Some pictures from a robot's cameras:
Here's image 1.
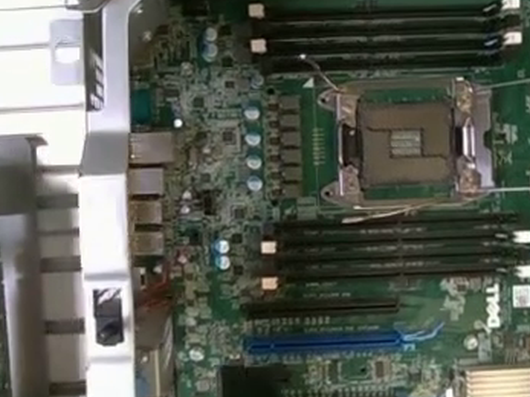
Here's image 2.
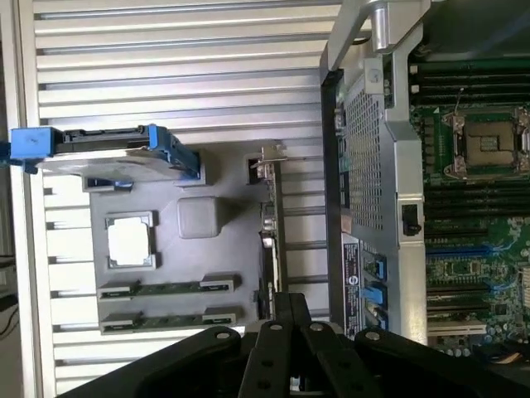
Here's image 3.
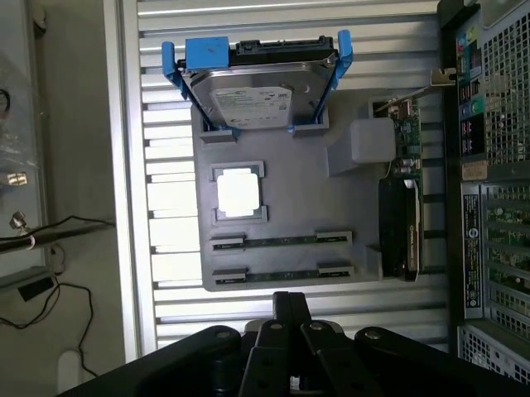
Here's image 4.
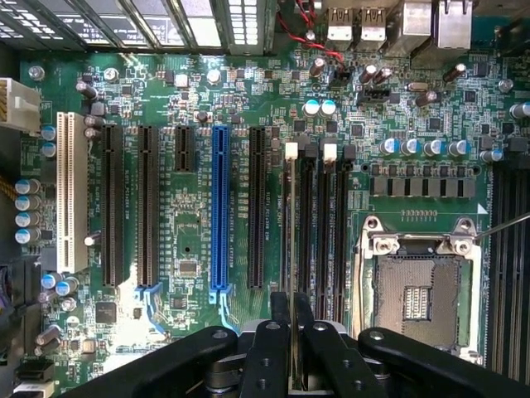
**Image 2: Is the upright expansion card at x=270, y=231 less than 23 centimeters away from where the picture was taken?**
no

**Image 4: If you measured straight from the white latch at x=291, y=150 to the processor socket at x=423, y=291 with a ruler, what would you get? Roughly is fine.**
Roughly 11 centimeters.

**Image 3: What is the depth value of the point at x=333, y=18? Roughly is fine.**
Maybe 36 centimeters.

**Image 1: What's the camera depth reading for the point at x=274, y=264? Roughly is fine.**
35 centimeters, roughly.

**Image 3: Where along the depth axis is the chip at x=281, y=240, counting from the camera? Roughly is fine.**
Its depth is about 35 centimeters.

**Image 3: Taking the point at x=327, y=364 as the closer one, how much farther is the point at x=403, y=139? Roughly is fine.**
Roughly 20 centimeters farther from the camera.

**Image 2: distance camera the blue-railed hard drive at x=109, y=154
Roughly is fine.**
22 centimeters or so.

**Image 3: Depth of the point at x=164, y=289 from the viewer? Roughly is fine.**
Depth: 37 centimeters.

